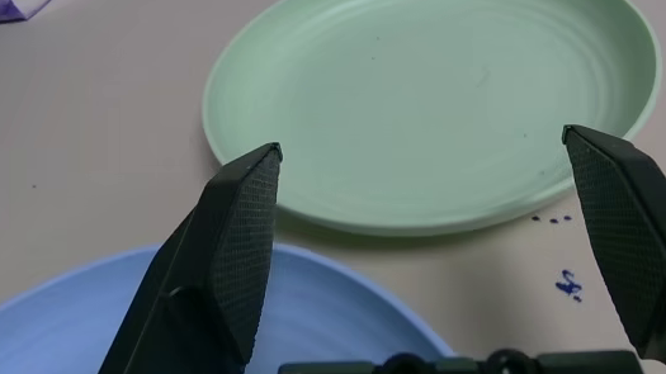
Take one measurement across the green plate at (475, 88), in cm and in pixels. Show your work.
Physical span ~ 18.1 cm
Endpoints: (203, 122), (660, 65)
Span in the image = sqrt((660 - 203)**2 + (122 - 65)**2) = 461 px
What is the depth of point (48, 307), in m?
0.148
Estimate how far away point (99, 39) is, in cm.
32.4
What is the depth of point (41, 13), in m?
0.367
